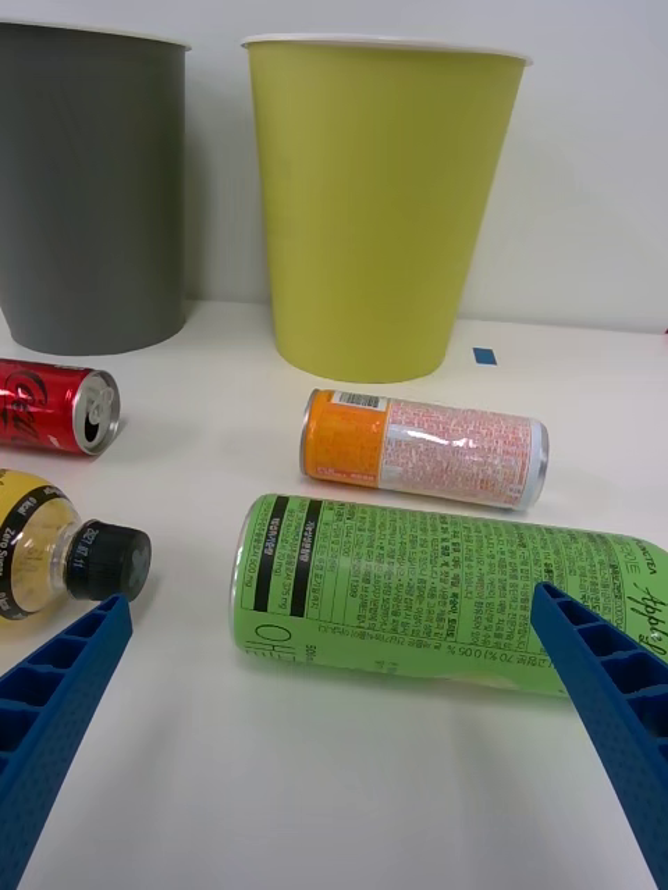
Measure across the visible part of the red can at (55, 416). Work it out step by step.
Actual span ≈ 5.1 cm
Edge pixels: (52, 450), (62, 366)
Span in the image = √((62 − 52)² + (450 − 366)²) = 85 px
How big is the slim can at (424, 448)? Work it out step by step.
Actual span ≈ 13.2 cm
Edge pixels: (302, 430), (546, 467)
Span in the image = √((546 − 302)² + (467 − 430)²) = 247 px
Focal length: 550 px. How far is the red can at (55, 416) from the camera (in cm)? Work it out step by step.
Distance from the camera = focal length × actual span / span in the image = 550 × 5.1 / 85 = 33.0 cm
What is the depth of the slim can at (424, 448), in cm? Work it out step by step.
Distance from the camera = focal length × actual span / span in the image = 550 × 13.2 / 247 = 29.4 cm
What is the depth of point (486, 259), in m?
0.564
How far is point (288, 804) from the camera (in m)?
0.179
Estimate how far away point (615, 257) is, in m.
0.552
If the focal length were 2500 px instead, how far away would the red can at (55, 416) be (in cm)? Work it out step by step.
Distance from the camera = focal length × actual span / span in the image = 2500 × 5.1 / 85 = 150.0 cm
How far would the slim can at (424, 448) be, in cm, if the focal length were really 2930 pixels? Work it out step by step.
Distance from the camera = focal length × actual span / span in the image = 2930 × 13.2 / 247 = 156.6 cm
